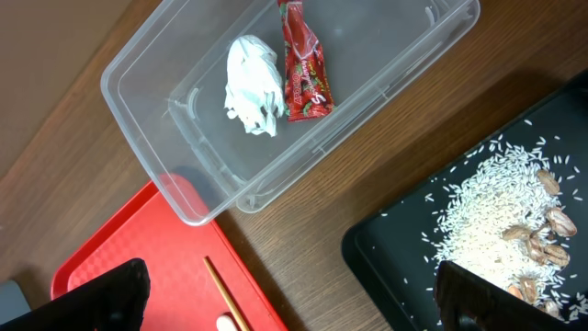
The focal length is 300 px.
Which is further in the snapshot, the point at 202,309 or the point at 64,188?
the point at 64,188

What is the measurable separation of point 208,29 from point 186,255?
0.886 ft

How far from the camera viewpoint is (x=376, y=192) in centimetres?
31.0

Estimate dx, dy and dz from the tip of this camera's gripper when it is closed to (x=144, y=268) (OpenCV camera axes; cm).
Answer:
(-4.6, -0.2, -0.1)

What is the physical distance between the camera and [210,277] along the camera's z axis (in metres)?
0.365

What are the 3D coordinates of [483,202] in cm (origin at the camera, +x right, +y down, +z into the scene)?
(18.0, 3.6, 27.7)

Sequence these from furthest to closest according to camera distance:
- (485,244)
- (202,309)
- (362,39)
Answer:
(202,309) → (362,39) → (485,244)

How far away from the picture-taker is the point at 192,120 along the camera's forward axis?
37.4cm

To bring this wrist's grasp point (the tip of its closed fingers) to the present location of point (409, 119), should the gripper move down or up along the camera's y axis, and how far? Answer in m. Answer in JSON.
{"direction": "up", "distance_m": 0.080}

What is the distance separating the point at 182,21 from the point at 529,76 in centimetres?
33.1

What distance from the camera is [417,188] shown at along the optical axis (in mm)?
293

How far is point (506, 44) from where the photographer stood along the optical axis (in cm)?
27.6

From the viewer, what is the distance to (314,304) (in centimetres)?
32.9

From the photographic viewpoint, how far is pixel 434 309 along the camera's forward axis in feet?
0.955

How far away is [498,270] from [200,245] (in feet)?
1.043

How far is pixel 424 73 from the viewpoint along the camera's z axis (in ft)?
0.973

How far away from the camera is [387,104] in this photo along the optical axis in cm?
30.7

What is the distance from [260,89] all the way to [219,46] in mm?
89

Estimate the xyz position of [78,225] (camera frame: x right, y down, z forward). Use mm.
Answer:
(-315, 91, 437)

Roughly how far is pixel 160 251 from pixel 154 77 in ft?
0.718

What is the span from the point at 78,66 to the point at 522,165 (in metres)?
0.566

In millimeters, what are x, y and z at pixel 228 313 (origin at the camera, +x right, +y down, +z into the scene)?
(-76, 180, 357)

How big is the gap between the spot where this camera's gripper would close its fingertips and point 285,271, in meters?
0.260

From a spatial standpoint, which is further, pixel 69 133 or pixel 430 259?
pixel 69 133

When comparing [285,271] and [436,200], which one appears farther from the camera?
[285,271]

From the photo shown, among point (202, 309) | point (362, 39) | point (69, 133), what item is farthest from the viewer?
point (69, 133)

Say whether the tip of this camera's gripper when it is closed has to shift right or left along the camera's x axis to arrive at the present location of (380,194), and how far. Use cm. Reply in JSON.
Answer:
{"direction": "right", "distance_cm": 9.3}
